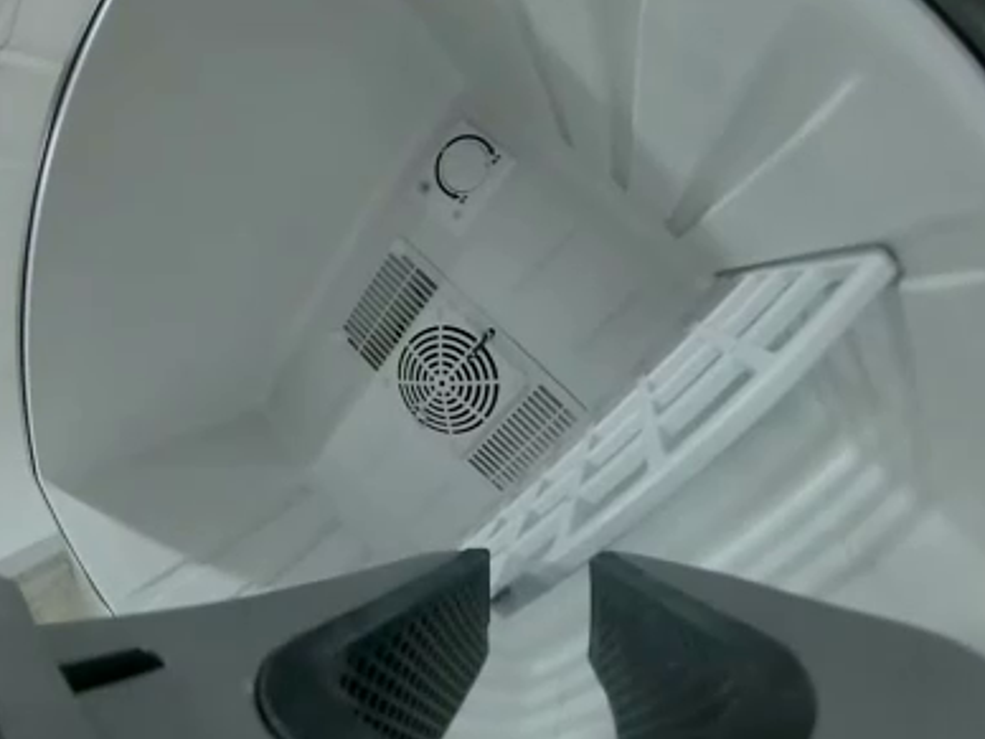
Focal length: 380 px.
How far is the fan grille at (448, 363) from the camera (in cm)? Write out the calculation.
Real size ≈ 8.4 cm
Opposite edges: (448, 323), (448, 432)
Size in pixels = 432 − 323 = 109 px
Distance from the camera = focal length × real size / size in pixels = 380 × 8.4 / 109 = 29.3 cm
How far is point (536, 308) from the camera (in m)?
0.259
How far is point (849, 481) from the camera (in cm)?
20.3
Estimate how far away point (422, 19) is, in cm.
16.4
